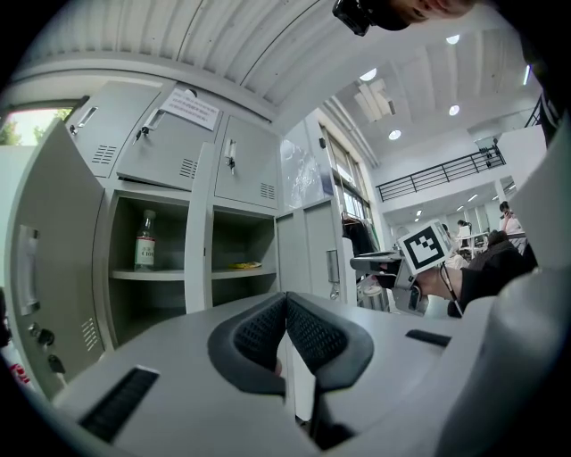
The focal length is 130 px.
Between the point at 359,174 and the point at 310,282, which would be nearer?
the point at 310,282

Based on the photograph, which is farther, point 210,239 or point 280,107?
point 280,107

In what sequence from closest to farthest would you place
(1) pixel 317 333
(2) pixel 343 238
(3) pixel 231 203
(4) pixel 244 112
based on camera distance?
(1) pixel 317 333 → (3) pixel 231 203 → (2) pixel 343 238 → (4) pixel 244 112

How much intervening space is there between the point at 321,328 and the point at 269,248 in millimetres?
532

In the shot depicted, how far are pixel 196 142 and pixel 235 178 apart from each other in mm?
188

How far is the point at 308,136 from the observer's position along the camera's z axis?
1971mm

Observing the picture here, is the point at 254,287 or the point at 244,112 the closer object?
the point at 254,287

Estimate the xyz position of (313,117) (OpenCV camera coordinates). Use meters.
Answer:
(0.622, -2.338, 2.407)

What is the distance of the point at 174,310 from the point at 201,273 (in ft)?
2.29

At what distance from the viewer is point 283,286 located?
1.603ft

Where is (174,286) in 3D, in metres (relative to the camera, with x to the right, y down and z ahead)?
(-0.555, 0.302, 0.538)

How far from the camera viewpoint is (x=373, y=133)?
4.11 m

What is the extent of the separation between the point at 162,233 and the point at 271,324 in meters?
0.73

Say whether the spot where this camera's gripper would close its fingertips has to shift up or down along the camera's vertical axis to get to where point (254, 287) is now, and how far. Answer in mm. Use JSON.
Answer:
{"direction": "down", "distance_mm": 285}

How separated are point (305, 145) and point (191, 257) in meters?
2.15

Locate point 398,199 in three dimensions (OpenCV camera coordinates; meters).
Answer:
(4.874, -1.151, 4.745)

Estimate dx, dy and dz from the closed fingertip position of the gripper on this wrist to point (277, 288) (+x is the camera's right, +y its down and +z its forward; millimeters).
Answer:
(-33, 184, 376)

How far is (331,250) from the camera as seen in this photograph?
37.0 centimetres

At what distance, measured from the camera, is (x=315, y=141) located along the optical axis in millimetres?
2084

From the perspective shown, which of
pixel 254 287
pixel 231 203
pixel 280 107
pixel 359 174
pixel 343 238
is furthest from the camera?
pixel 359 174

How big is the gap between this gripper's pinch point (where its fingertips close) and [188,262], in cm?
11.4

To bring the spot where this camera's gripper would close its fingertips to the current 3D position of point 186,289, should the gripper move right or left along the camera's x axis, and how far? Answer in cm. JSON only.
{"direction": "left", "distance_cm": 11.3}

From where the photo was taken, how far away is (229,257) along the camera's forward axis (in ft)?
2.41

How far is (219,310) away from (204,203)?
122 mm

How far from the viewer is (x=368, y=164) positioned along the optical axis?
5537mm

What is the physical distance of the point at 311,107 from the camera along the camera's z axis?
3.833ft

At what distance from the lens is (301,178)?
2.794 ft
